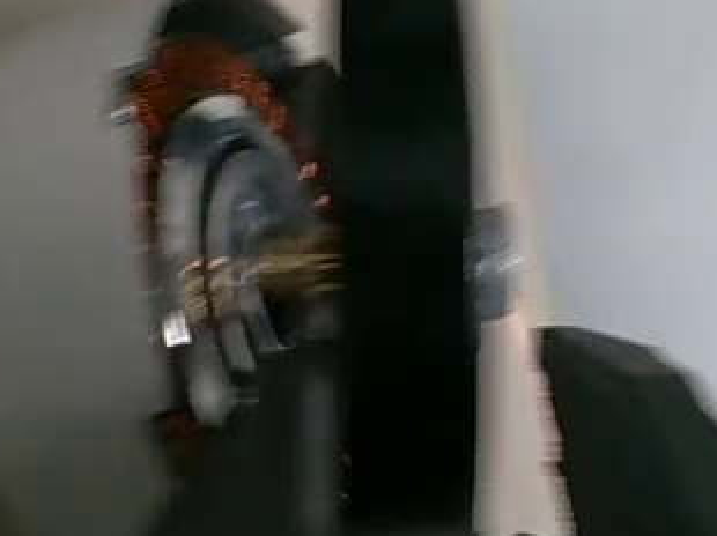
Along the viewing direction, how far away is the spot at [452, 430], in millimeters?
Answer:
approximately 95 millimetres
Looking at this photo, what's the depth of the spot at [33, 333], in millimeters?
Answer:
approximately 94 millimetres
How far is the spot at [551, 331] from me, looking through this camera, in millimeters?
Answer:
approximately 103 millimetres
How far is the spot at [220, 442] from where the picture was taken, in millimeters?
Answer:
approximately 80 millimetres
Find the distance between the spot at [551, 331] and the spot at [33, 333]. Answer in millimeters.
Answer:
approximately 56 millimetres
